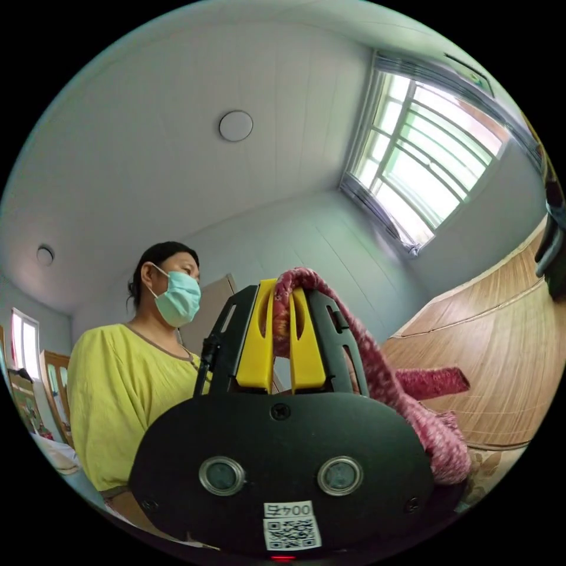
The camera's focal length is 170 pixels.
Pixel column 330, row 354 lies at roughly 7.0 cm from the camera.
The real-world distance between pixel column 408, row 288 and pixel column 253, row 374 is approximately 282.7 cm.
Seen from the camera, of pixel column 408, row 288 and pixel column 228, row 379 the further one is pixel column 408, row 288.
